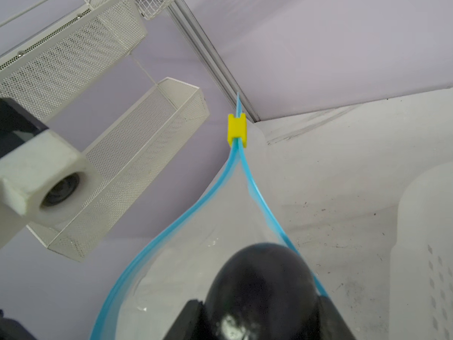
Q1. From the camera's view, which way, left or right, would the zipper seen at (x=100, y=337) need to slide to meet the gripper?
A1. Right.

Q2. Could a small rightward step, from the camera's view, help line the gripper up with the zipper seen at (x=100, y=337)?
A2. No.

